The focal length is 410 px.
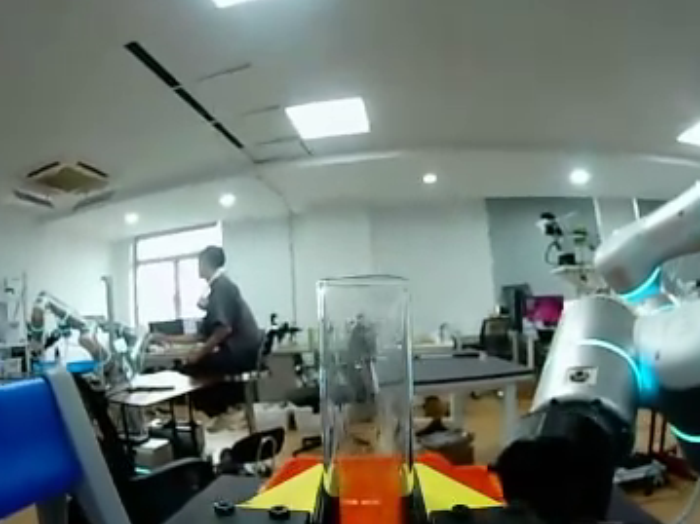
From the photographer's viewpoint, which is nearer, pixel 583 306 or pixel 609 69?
pixel 583 306

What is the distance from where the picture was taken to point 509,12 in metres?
1.912

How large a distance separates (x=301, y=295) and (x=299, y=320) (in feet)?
1.046

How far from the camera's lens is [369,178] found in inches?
176.96

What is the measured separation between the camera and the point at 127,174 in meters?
3.739

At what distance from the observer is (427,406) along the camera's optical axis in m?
3.727

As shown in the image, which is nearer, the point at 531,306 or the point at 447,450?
the point at 447,450

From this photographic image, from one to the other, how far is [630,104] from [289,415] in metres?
4.074

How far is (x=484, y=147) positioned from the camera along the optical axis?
3785 mm

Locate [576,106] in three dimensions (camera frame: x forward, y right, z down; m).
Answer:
(2.906, 1.837, -1.358)

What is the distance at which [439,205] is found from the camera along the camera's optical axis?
17.036 feet

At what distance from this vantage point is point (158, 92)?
2473mm

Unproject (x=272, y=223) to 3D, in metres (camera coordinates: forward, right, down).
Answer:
(5.346, -1.015, -0.520)

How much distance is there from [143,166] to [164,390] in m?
2.613

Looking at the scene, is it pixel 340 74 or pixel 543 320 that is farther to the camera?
pixel 543 320

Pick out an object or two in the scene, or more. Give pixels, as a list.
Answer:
- tube (363, 384)

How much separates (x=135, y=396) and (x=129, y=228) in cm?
414.6

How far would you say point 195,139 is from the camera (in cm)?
330.5
